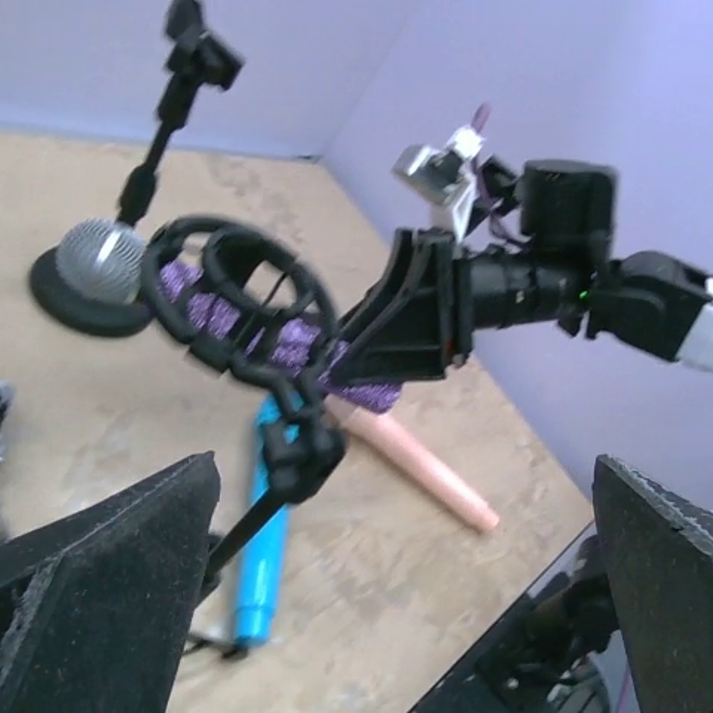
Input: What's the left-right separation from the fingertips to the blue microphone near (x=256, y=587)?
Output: 13.2 cm to the left
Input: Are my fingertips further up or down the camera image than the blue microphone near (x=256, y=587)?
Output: up
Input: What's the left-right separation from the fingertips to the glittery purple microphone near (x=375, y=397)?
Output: 3.9 cm to the left
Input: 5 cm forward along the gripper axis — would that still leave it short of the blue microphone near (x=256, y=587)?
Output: yes
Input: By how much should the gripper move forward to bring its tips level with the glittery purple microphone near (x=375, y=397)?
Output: approx. 21.8 cm
